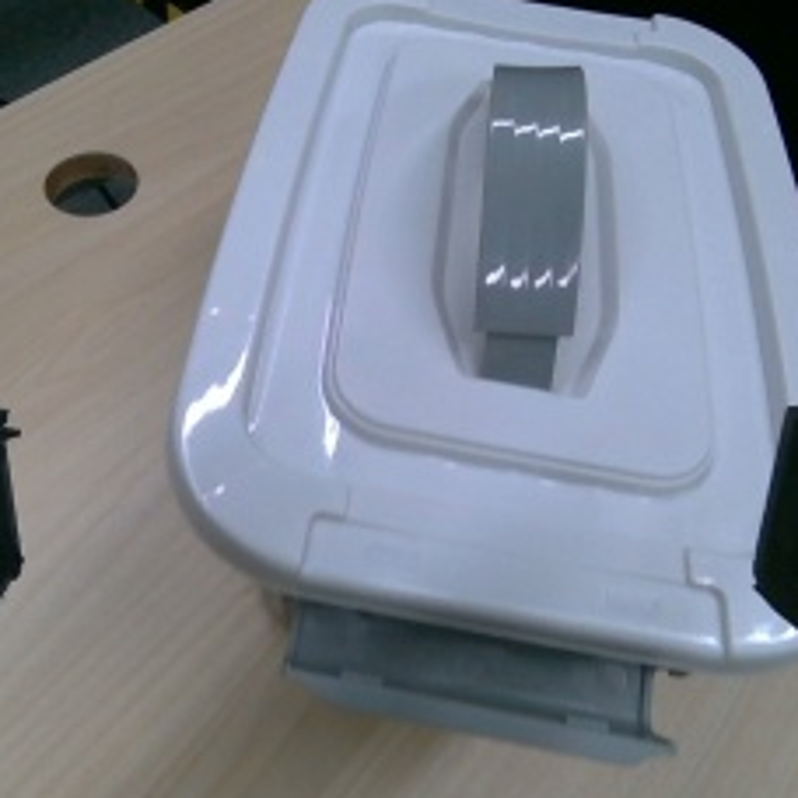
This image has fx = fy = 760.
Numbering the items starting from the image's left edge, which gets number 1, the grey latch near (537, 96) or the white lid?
the white lid

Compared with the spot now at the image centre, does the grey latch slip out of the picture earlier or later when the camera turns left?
earlier

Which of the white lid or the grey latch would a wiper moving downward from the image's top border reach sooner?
the grey latch

